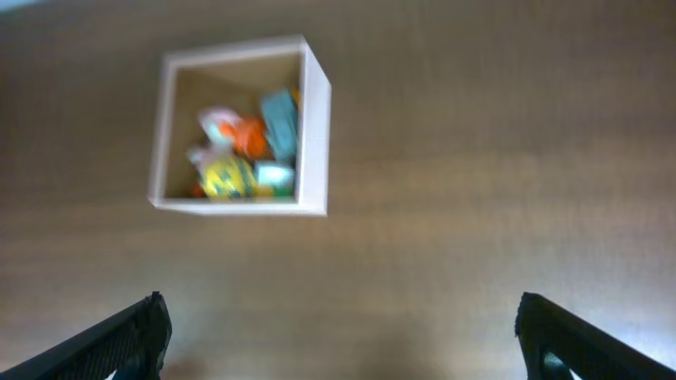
How far ahead along the tool axis is the yellow ball from the TCP, in cm? A rough figure will do. Leave out the unit.
30
Identify whether the yellow ball is left or right of the gripper in the image.
left
